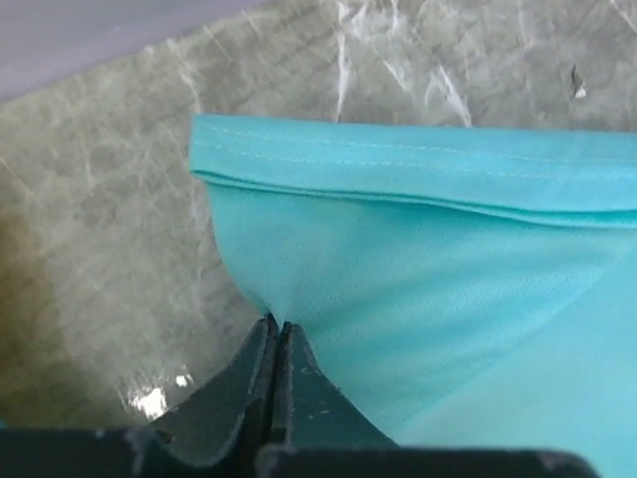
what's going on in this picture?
a dark gripper is at the edge of a turquoise piece of fabric with a stitched hem, lying on a scuffed grey surface.
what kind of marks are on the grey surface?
whitish scratches and scuffs
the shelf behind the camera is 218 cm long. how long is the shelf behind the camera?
218 cm
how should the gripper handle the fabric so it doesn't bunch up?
pinch it gently near the edge and move it slowly so it stays flat.
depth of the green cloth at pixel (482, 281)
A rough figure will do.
8 in
